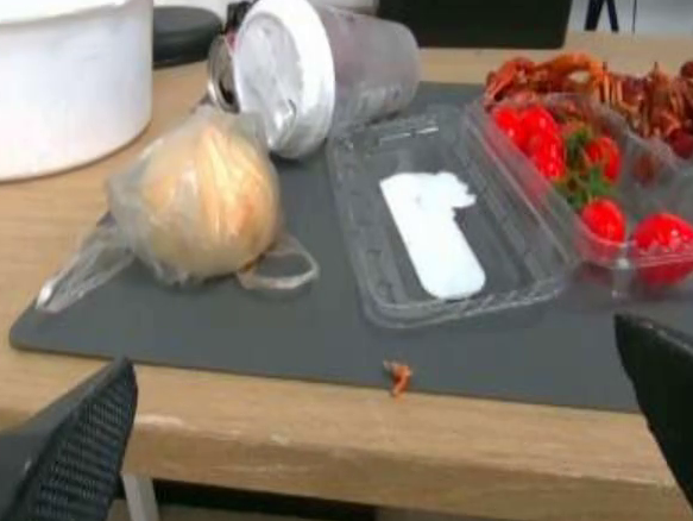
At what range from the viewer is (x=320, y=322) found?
29.0 centimetres

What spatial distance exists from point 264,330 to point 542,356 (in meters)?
0.135

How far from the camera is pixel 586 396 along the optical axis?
263 millimetres

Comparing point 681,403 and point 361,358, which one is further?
point 361,358

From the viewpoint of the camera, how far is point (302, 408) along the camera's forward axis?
0.246 meters

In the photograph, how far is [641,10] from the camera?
2.831 metres

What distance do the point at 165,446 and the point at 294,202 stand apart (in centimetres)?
17.9

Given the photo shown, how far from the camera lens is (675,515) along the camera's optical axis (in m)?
0.229

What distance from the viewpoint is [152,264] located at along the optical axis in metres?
0.308

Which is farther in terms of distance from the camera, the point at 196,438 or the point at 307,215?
the point at 307,215

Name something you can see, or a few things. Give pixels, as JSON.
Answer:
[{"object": "clear plastic cup", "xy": [313, 67]}]

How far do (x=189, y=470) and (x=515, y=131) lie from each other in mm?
306

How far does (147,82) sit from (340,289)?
10.30 inches

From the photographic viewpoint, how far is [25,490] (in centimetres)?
7.8

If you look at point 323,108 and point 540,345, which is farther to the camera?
point 323,108

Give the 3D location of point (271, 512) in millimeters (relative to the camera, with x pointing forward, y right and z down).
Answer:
(1202, -158, 398)

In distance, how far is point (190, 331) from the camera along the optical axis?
11.09 inches

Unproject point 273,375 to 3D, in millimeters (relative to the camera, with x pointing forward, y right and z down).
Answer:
(260, -33, 39)
